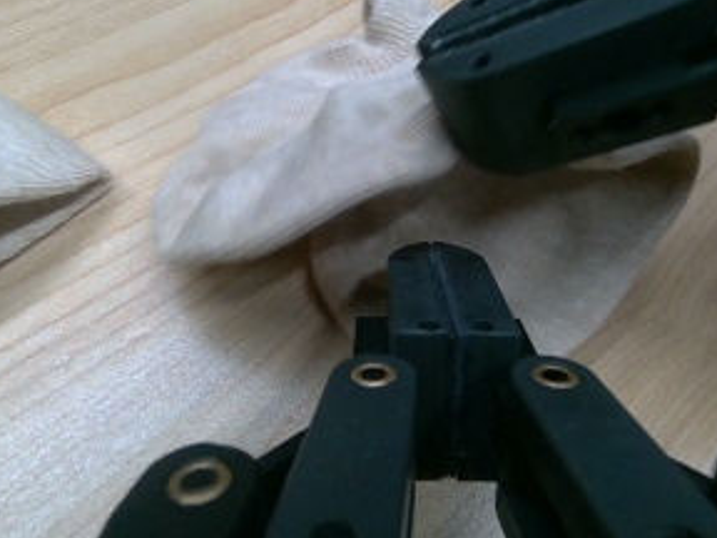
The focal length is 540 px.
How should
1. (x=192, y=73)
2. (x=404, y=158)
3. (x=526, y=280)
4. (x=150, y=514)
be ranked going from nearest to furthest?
1. (x=150, y=514)
2. (x=404, y=158)
3. (x=526, y=280)
4. (x=192, y=73)

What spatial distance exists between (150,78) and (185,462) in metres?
0.116

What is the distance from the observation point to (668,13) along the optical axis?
0.063m

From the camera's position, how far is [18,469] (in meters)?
0.095

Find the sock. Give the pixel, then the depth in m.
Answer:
[287, 163], 0.087 m

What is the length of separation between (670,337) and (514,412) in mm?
74

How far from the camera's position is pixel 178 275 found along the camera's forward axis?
11.5 cm

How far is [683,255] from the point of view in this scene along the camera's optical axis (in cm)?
12.9

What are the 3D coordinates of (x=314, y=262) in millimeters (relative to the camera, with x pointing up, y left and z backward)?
(1, 9, -111)

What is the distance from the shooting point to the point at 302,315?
11.3 cm

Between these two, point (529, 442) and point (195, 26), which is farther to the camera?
point (195, 26)

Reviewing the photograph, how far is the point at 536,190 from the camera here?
0.110 m

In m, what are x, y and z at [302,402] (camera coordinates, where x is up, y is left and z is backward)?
(-0.025, 0.011, -0.104)

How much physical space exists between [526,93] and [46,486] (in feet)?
0.328

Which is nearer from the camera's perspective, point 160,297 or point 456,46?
point 456,46

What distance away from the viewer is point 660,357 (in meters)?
0.115

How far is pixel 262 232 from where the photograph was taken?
8.1cm

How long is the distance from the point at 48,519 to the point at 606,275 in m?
0.111
